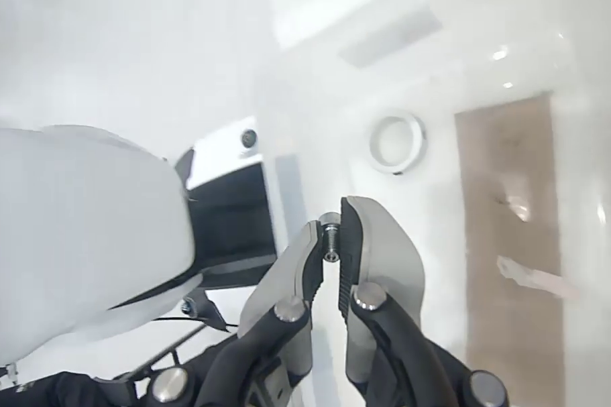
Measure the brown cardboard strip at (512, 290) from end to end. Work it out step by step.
Actual span ≈ 21.2 cm
Opposite edges: (503, 104), (518, 406)
Span in the image = √((518 − 503)² + (406 − 104)²) = 302 px
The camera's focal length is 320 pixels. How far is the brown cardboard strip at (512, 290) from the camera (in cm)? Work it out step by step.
Depth = focal length × actual span ÷ span in the image = 320 × 21.2 ÷ 302 = 22.5 cm
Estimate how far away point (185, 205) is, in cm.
36.3
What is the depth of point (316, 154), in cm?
29.9
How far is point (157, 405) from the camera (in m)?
0.066
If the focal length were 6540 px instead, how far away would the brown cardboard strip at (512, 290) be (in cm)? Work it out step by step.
Depth = focal length × actual span ÷ span in the image = 6540 × 21.2 ÷ 302 = 459.1 cm
